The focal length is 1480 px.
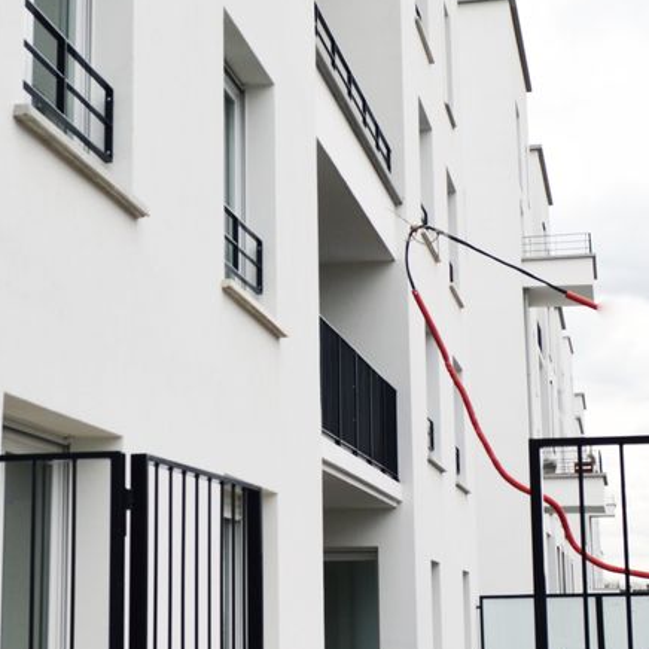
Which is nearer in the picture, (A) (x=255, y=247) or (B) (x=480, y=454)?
(A) (x=255, y=247)

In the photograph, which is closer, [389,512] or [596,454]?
[389,512]

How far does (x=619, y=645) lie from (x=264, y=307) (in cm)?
1788

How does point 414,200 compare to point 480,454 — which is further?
point 480,454

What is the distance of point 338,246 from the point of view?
16555 mm

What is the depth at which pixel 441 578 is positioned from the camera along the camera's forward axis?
64.0ft

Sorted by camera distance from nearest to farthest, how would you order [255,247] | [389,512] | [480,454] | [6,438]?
[6,438] → [255,247] → [389,512] → [480,454]

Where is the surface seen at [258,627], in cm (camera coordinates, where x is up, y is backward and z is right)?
(-136, -664, -30)

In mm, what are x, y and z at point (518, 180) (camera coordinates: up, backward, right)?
(3143, -32412, 4241)

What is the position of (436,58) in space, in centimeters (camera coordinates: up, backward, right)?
(379, -2104, 160)

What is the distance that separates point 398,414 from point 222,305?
7.41m

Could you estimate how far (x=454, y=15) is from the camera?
2389 centimetres

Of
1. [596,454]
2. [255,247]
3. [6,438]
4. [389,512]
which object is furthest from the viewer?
[596,454]

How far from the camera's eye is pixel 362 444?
594 inches

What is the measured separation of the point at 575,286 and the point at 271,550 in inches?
829

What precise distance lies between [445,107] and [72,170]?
15.8 m

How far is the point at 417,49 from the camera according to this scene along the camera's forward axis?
18.7m

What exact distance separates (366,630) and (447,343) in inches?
193

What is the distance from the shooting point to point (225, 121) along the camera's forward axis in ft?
36.9

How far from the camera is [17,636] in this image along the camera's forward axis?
656 centimetres

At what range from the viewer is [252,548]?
6560 mm

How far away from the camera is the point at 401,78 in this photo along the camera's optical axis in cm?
1707

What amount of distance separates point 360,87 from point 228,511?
7.85 m
